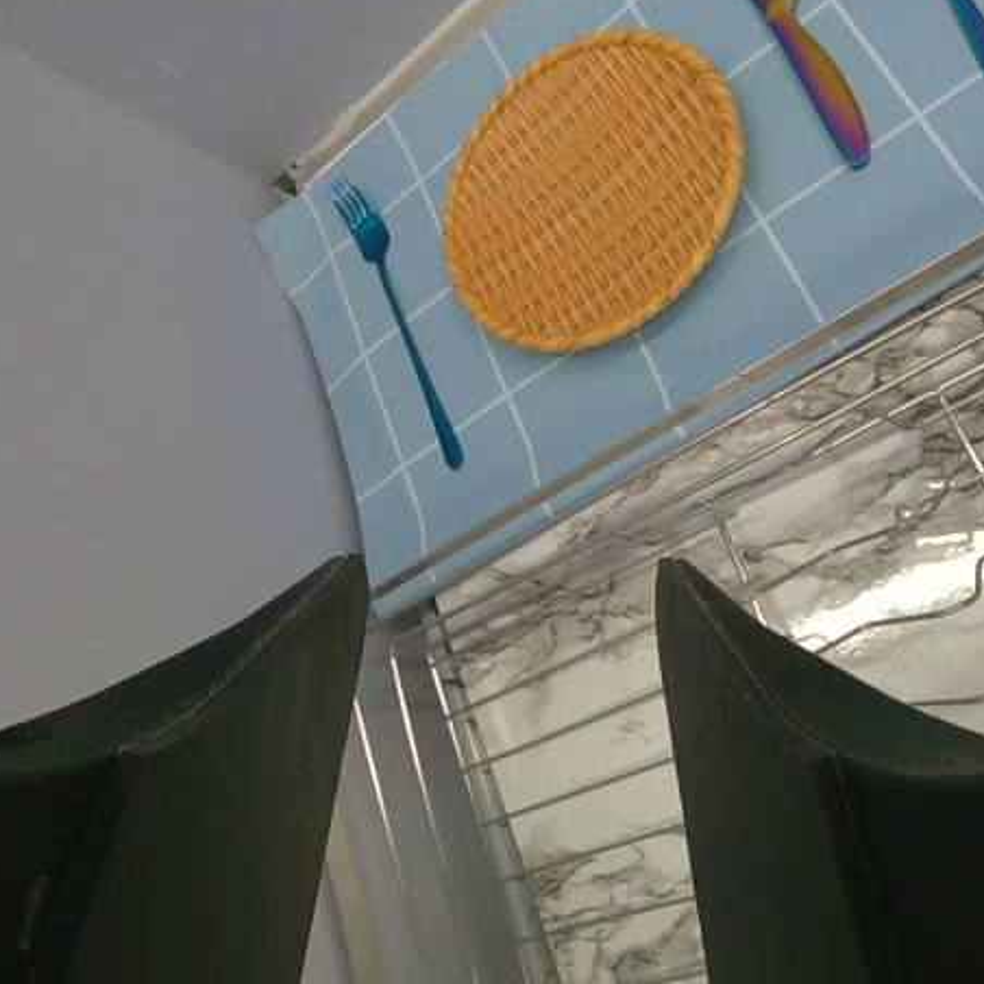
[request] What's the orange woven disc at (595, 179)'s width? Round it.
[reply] Around 17 cm
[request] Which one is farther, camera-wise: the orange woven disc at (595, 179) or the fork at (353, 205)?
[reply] The fork
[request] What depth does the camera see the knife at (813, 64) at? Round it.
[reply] Around 42 cm
